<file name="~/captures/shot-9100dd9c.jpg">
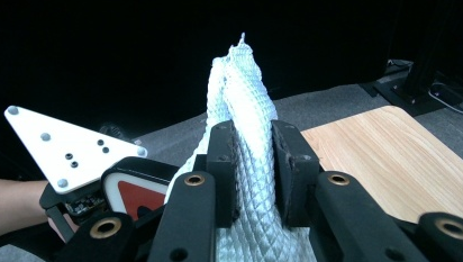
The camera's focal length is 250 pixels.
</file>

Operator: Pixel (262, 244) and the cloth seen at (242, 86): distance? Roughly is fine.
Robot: 7 centimetres
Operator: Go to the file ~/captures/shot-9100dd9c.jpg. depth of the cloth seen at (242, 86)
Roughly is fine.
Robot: 12 centimetres
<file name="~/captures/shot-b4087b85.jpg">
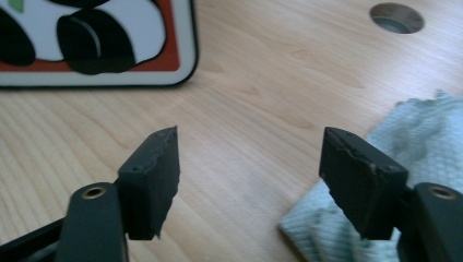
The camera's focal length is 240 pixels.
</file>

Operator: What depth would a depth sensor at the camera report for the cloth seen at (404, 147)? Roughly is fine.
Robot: 13 centimetres
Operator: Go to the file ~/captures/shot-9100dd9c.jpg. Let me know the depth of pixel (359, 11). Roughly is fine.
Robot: 103 centimetres
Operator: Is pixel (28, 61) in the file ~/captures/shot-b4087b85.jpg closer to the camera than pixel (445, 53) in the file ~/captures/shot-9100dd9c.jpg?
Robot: yes
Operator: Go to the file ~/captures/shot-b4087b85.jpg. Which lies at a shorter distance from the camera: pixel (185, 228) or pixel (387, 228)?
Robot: pixel (387, 228)
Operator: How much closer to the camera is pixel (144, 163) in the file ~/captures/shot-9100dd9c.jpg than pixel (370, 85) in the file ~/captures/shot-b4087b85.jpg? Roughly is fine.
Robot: 3 centimetres
